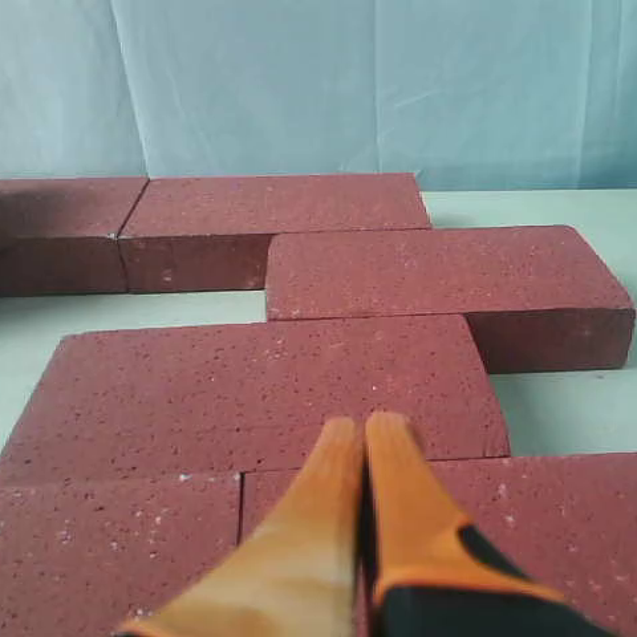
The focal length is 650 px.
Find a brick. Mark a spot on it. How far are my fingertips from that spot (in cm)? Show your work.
Where the fingertips would meet: at (368, 465), depth: about 12.0 cm
Brick: at (268, 390), depth: about 33.8 cm
Ahead = object depth - fingertip depth = 33.8 - 12.0 = 21.8 cm
Right of the fingertips: about -5.2 cm
Down from the fingertips: about 1.9 cm
Straight-line distance = sqrt(ahead^2 + right^2 + down^2) = sqrt(21.8^2 + (-5.2)^2 + 1.9^2) = 22.5 cm
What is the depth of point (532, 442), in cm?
37.8
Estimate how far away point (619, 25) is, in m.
0.62
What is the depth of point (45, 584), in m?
0.24
